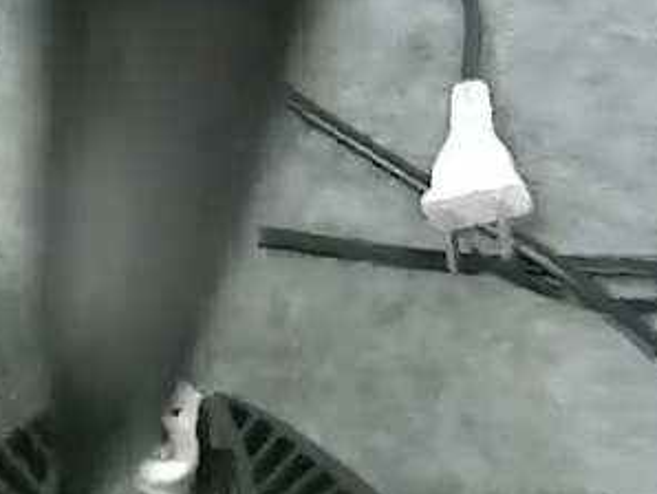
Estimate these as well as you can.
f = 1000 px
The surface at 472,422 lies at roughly 24.0 centimeters from the camera.
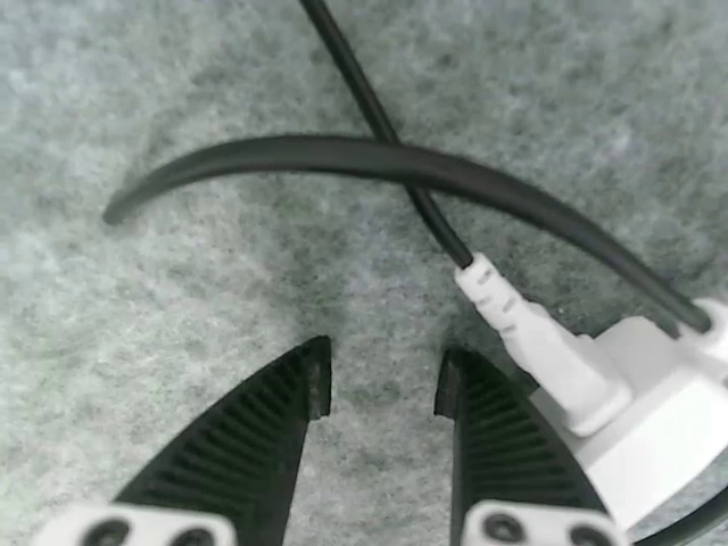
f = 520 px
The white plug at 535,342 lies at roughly 10.1 centimeters from the camera.
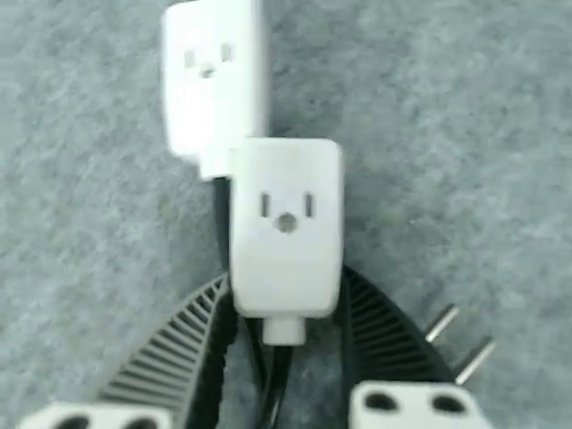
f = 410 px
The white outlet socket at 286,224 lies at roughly 10.8 centimeters from the camera.
